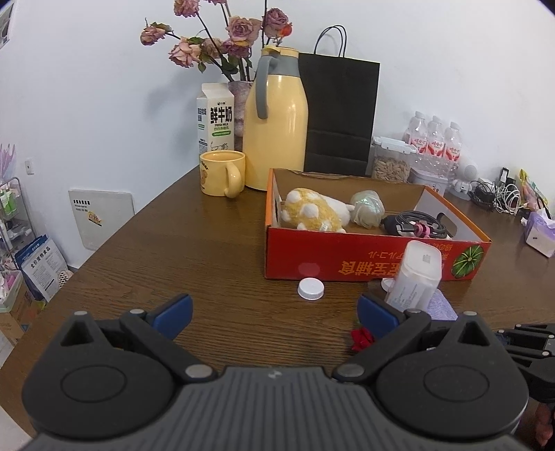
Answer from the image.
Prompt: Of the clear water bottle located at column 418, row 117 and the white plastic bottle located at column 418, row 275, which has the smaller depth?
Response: white plastic bottle

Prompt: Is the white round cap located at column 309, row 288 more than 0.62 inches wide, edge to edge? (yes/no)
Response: yes

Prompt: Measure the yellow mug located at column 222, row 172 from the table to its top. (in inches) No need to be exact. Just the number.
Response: 3

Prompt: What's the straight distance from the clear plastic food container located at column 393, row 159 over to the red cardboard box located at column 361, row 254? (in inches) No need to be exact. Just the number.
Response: 17

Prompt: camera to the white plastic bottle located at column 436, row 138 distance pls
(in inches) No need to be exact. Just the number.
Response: 25

